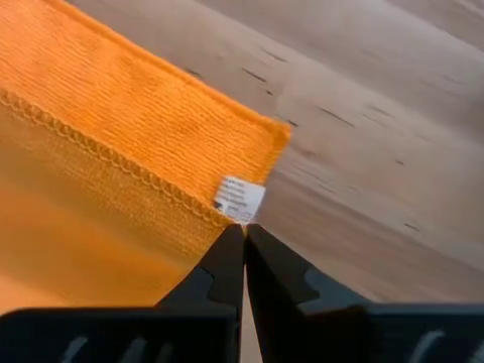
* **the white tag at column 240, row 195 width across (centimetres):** 2.1
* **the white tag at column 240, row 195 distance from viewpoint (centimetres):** 16.2
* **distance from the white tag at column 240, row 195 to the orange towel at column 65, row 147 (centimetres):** 8.9
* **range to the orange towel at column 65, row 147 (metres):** 0.159
